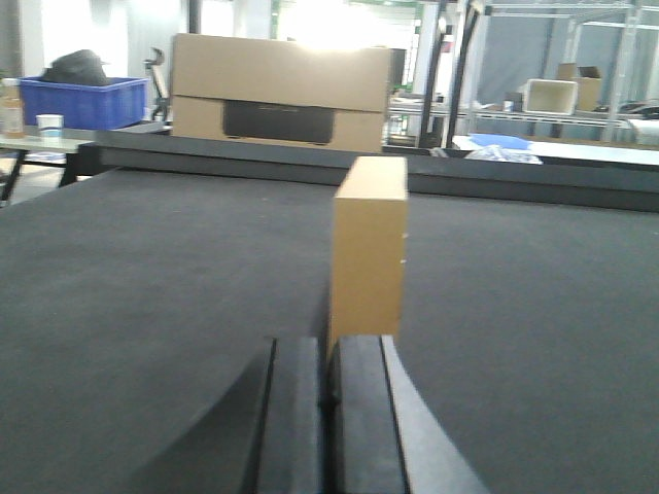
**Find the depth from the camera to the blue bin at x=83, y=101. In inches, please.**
70.5

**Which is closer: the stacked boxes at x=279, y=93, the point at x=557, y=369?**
point at x=557, y=369

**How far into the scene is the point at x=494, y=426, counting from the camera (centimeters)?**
36.9

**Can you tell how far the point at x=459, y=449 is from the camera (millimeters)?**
345

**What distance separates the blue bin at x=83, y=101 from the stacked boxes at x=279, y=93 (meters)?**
1.040

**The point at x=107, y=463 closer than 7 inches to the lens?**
No

